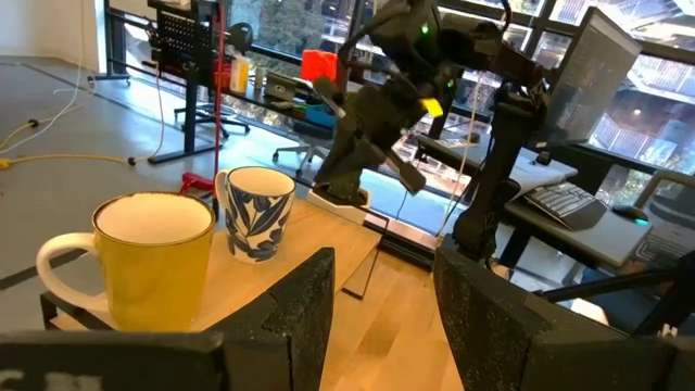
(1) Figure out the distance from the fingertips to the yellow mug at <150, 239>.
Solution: Straight-line range from the fingertips to the yellow mug at <150, 239>: 10.4 in.
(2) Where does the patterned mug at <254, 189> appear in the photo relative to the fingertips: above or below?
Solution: The patterned mug at <254, 189> appears above the fingertips in the photo.
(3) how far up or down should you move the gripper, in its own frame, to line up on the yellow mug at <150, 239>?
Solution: The up/down offset of the yellow mug at <150, 239> from the tool axis, in the gripper's own frame, is 3.1 in down.
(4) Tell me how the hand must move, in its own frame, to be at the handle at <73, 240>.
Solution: In the end effector's own frame, reaching the handle at <73, 240> takes a move of 9.4 in to the left, 2.9 in down and 6.3 in forward.
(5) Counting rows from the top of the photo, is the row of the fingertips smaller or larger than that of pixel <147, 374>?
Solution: The row number is smaller for the fingertips.
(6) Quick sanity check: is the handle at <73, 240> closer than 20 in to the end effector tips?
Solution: yes
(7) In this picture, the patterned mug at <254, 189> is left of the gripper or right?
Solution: Relative to my fingers, the patterned mug at <254, 189> is on my left.
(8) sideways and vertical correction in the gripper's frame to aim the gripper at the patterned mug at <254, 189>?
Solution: To line the gripper up with the patterned mug at <254, 189> in its own frame, it should move 5.3 in to the left and 3.5 in down.
